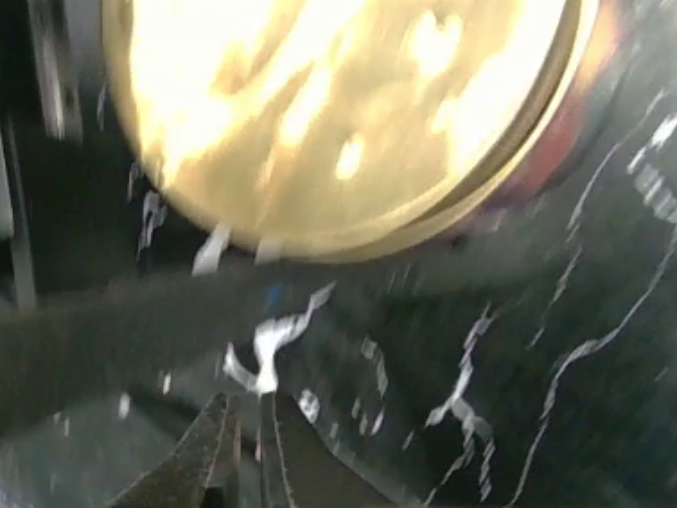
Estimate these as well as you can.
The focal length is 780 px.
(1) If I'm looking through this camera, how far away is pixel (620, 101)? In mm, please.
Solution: 170 mm
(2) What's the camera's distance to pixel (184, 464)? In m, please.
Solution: 0.103 m
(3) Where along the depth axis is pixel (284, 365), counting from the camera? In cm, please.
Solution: 20.8 cm
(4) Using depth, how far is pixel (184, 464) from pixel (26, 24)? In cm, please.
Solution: 11.0 cm
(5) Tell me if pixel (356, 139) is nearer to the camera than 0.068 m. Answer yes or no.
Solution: no
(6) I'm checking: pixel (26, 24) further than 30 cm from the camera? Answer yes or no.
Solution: no
